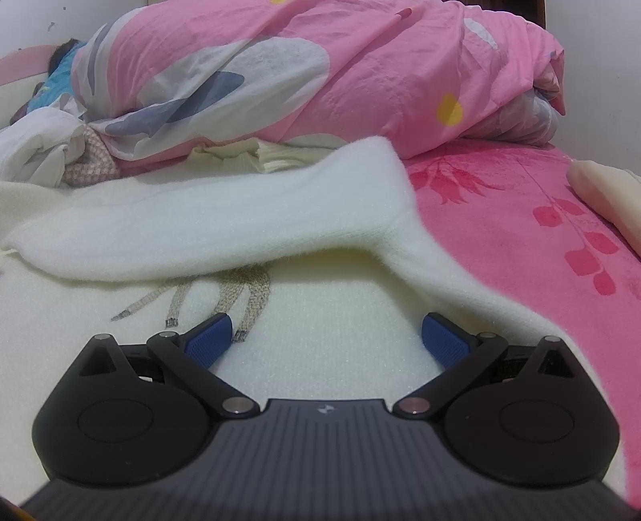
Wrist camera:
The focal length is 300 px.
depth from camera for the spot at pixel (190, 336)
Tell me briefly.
Maybe 9.4 cm.

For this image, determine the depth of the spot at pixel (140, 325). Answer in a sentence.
I'd say 13.9 cm.

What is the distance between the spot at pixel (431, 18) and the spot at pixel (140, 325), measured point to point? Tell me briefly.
roughly 56.3 cm

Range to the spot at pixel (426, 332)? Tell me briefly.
Approximately 12.4 cm.

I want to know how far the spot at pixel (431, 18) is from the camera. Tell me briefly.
Around 37.0 cm.

